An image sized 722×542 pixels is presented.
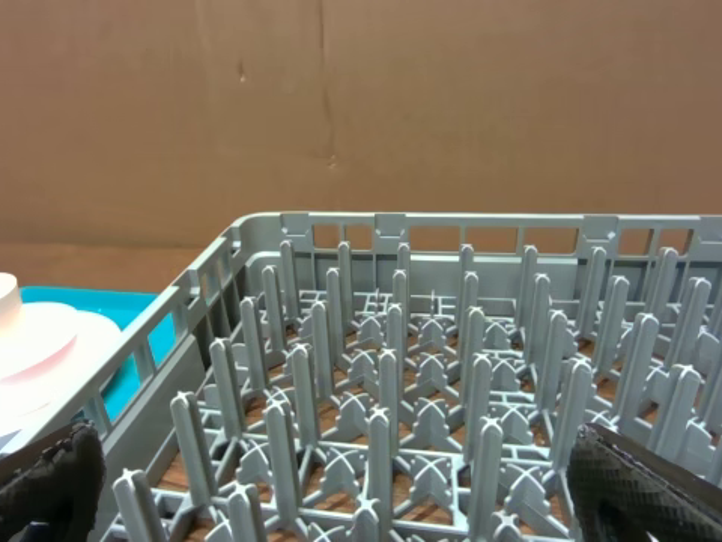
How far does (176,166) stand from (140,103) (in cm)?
8.9

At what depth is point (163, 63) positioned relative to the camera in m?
0.577

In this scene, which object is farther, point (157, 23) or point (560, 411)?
point (157, 23)

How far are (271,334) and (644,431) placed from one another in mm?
285

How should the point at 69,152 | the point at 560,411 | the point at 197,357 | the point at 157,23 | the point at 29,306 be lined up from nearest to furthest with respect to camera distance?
the point at 560,411
the point at 197,357
the point at 29,306
the point at 157,23
the point at 69,152

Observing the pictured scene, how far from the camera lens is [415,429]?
31.9cm

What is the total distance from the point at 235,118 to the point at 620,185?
0.449 meters

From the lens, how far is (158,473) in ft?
1.018

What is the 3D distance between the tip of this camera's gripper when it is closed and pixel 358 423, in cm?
24.5

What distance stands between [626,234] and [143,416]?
0.414 meters

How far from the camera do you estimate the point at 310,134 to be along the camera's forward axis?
582mm

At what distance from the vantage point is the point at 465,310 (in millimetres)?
419

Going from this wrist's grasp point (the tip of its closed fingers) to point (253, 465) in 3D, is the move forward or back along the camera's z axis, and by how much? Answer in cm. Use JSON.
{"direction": "forward", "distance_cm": 20.2}

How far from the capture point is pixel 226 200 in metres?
0.640

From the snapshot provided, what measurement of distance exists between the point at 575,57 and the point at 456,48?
119 millimetres

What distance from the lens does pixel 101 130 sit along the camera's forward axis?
2.071ft

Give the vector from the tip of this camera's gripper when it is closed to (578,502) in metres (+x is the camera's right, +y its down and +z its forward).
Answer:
(0.047, 0.010, 0.000)

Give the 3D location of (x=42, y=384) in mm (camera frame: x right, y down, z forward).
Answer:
(-237, 85, 349)

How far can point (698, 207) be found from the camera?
21.43 inches

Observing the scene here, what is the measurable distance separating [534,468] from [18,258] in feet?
2.373

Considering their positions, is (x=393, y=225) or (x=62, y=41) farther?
(x=62, y=41)

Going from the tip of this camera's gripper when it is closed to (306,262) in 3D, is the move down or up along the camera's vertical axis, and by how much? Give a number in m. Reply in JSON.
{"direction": "up", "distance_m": 0.043}

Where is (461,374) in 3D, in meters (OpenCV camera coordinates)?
(0.078, 0.081, 0.387)

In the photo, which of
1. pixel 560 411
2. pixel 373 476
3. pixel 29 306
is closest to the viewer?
pixel 373 476

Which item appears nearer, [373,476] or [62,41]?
[373,476]

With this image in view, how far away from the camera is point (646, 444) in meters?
0.320

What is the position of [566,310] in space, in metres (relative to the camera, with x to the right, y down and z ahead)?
(0.189, 0.037, 0.461)
